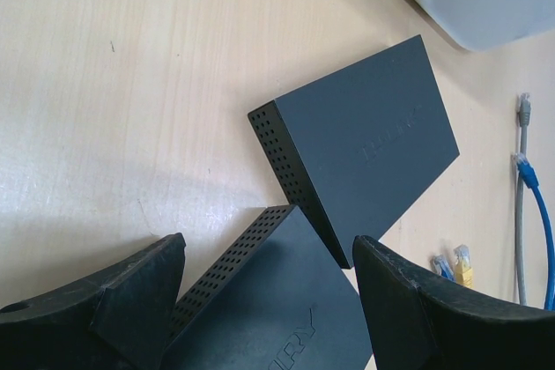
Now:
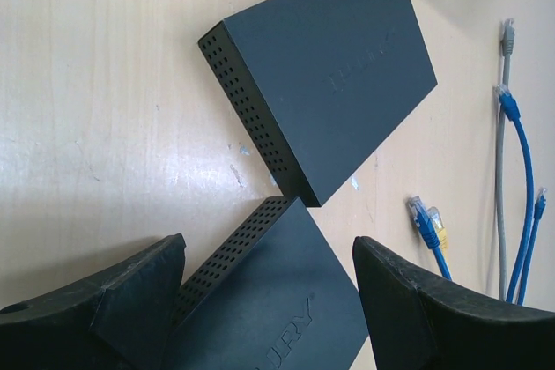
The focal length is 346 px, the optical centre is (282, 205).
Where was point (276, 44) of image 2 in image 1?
[317, 119]
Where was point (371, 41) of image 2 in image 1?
[400, 117]
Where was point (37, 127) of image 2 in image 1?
[108, 185]
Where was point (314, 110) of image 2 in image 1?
[348, 178]
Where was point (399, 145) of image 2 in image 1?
[422, 209]
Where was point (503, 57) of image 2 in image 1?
[520, 128]
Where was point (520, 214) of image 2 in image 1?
[542, 281]
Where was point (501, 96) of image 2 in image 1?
[519, 164]
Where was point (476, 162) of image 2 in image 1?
[495, 227]
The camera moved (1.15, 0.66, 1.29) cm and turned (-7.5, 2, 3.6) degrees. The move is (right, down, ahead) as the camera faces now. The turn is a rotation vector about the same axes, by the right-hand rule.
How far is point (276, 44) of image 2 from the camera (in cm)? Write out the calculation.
Same point in image 1: (317, 119)
Lens distortion: small
With the camera's turn undone = (317, 119) rotated by (7.5, -2, -3.6) degrees = (299, 68)
Disparity in y = 68 − 44 = 24 px
Pixels from centre = 68 − 205 = -137 px
Depth = (focal length × move down − pixels from centre × move ahead) / disparity = (346 × 0.66 − (-137) × 1.29) / 24 = (228.36 − (-176.73)) / 24 = 405.09 / 24 = 16.9 cm
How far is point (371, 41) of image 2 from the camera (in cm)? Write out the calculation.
Same point in image 1: (400, 117)
Lens distortion: small
With the camera's turn undone = (400, 117) rotated by (7.5, -2, -3.6) degrees = (384, 61)
Disparity in y = 61 − 41 = 20 px
Pixels from centre = 61 − 205 = -144 px
Depth = (focal length × move down − pixels from centre × move ahead) / disparity = (346 × 0.66 − (-144) × 1.29) / 20 = (228.36 − (-185.76)) / 20 = 414.12 / 20 = 20.7 cm
